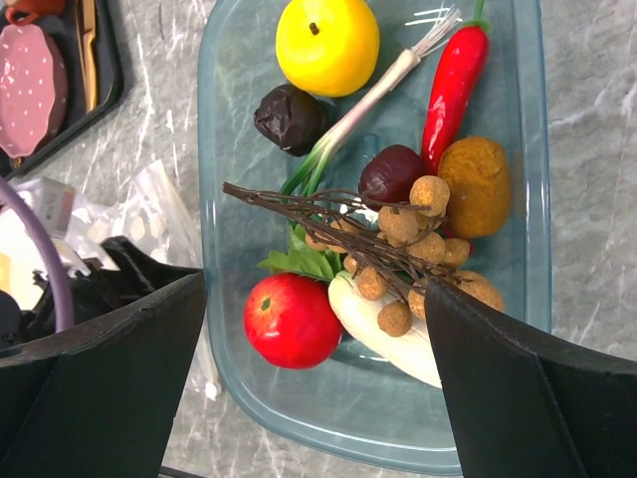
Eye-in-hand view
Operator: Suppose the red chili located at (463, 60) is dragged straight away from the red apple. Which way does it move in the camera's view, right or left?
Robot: right
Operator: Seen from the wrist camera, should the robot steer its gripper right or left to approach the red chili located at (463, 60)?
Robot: right
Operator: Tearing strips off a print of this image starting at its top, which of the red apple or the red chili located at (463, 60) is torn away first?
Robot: the red chili
